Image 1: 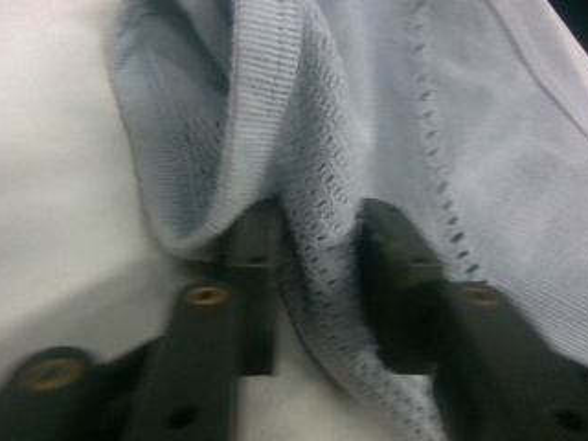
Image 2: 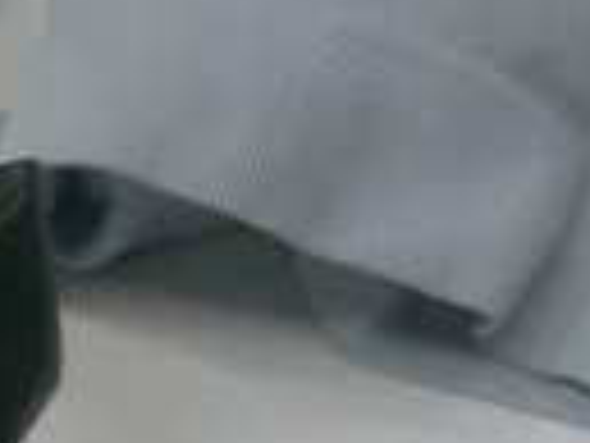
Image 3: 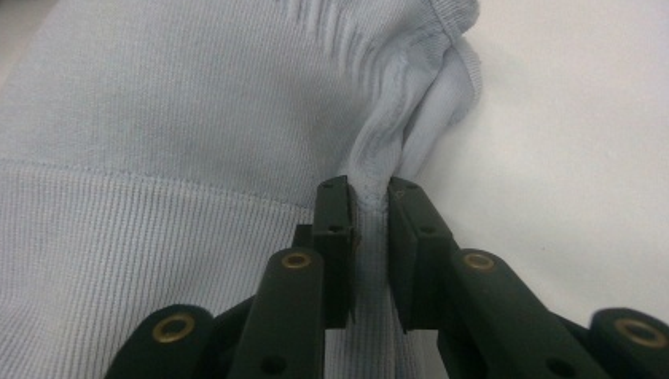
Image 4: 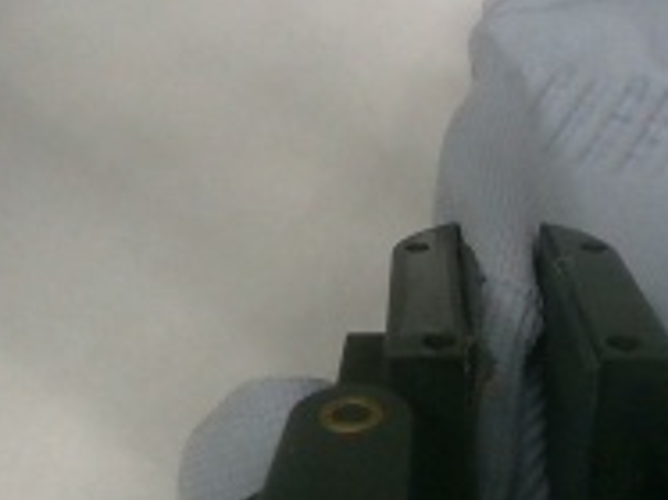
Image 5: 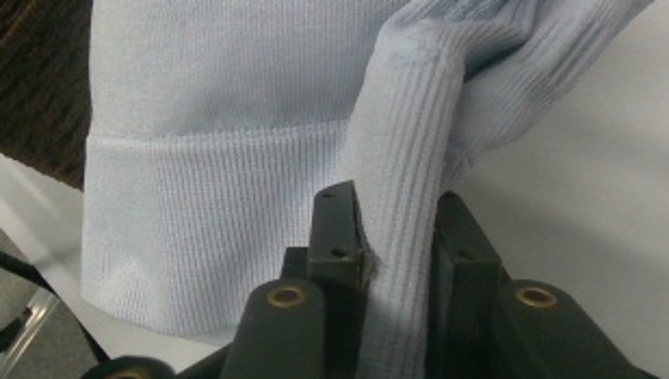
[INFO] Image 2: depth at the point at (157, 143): 19.2 cm
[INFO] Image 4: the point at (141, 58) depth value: 19.5 cm
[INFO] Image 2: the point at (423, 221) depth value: 20.2 cm
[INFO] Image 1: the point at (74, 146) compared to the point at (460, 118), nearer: The point at (74, 146)
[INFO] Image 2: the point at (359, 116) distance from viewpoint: 20.2 cm
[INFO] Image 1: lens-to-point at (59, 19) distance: 10.8 cm
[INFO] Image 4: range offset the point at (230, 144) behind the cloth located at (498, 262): 7.2 cm
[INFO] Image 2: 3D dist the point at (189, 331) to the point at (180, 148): 7.7 cm
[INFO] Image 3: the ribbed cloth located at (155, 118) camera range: 9.7 cm
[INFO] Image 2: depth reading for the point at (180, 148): 19.2 cm
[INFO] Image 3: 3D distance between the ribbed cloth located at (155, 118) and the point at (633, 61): 20.2 cm
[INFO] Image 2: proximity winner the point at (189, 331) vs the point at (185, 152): The point at (185, 152)
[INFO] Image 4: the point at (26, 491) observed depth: 15.0 cm
